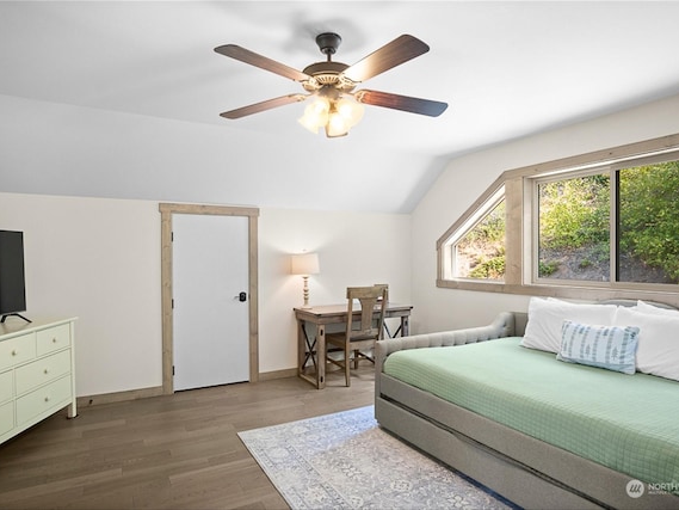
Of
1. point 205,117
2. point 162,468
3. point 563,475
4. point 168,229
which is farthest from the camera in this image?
point 168,229

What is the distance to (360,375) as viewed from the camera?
15.5 feet

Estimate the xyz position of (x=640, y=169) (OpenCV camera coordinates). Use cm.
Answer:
(234, -67, 344)

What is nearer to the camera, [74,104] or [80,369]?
[74,104]

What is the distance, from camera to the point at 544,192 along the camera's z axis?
418 centimetres

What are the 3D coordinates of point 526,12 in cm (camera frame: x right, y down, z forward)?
(85, -110, 200)

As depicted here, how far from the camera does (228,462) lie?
2765 mm

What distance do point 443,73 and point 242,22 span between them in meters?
1.25

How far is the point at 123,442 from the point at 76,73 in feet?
8.03

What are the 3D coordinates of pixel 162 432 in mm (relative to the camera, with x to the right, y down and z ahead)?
(-1316, 1323, 3228)

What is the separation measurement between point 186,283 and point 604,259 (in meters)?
3.76

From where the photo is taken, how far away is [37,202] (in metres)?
3.60

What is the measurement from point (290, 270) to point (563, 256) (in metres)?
2.69

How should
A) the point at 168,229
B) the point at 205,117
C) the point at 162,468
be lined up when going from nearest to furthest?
the point at 162,468 → the point at 205,117 → the point at 168,229

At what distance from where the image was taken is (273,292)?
4.69m

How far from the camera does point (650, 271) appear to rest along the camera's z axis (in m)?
3.39

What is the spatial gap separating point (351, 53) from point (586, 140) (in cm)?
231

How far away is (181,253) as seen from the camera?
13.8 feet

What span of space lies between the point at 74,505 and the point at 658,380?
3333 mm

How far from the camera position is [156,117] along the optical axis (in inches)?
133

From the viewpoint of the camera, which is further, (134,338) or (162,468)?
(134,338)

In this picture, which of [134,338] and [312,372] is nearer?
[134,338]

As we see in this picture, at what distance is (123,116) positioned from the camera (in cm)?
329
